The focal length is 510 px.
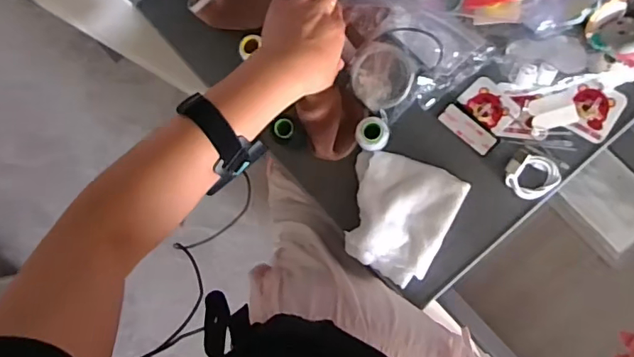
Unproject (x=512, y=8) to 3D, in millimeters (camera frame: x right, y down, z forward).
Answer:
(190, -165, 502)

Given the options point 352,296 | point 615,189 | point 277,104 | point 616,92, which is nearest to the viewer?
point 277,104

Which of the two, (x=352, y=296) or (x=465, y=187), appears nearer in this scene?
(x=352, y=296)

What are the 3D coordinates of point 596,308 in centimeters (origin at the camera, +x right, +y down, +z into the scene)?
(34.7, 16.2, 65.3)

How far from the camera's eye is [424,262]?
1.700ft

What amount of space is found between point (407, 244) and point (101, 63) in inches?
42.79

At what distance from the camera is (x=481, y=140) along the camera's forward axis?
0.522m

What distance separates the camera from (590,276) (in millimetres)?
652

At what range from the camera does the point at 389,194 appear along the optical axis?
1.695ft

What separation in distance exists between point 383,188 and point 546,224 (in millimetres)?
259

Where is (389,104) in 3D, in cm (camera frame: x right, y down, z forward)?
(7.2, -7.4, 51.5)

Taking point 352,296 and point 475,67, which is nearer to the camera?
point 352,296

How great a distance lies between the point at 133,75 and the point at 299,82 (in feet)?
2.970

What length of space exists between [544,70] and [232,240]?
3.040ft

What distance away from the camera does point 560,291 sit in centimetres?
66.2

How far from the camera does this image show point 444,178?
518 mm

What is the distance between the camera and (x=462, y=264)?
52.5 cm

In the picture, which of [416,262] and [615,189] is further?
[615,189]

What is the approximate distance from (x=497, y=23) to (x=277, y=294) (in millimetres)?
346

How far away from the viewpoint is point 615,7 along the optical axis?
1.619ft

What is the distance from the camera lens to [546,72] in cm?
49.5

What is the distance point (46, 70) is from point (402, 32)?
1.116 m

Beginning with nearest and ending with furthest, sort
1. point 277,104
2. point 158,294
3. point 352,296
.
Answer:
1. point 277,104
2. point 352,296
3. point 158,294
